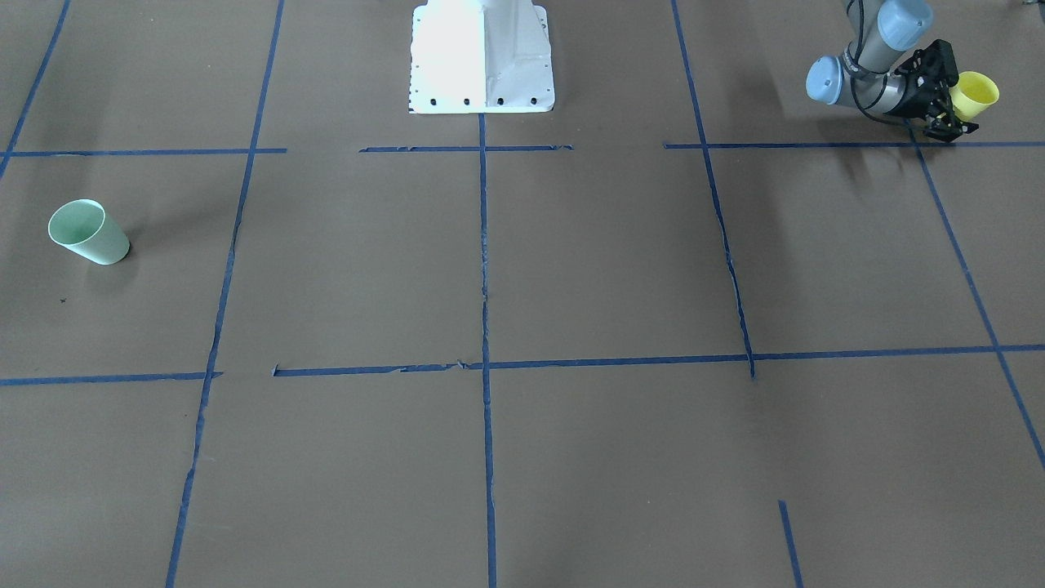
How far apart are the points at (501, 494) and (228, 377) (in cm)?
42.7
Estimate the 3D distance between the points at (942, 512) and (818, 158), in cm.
60.0
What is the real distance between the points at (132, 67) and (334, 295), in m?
0.62
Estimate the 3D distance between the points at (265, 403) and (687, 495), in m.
0.60
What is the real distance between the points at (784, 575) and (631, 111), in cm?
78.7
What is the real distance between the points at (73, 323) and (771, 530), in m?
1.04
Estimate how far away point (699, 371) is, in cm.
84.6
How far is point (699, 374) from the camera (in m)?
0.84
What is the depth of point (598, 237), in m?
0.93
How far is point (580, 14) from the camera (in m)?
1.14
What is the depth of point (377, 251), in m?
0.91
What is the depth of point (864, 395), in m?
0.84
